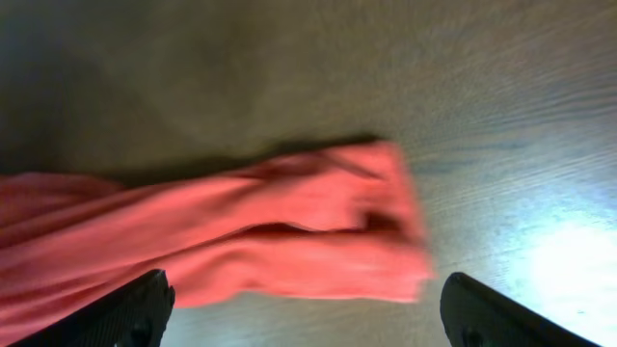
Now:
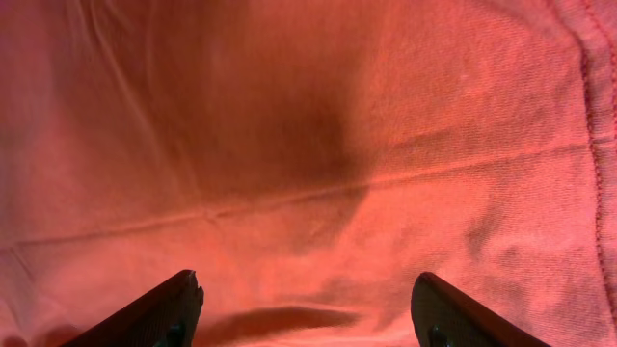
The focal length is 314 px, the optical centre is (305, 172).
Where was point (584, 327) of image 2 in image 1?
out of view
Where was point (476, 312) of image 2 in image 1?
on the gripper
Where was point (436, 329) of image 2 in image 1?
on the gripper
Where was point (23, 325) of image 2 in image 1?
out of view
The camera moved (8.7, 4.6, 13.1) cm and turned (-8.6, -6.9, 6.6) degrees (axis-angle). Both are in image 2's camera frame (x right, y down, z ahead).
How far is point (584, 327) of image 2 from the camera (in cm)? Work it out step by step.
Same point in image 1: out of view, so can't triangulate
Estimated depth: about 12.5 cm
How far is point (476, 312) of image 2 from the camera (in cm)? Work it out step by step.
Same point in image 1: it moves with the camera, so can't triangulate
Estimated depth: about 6.7 cm
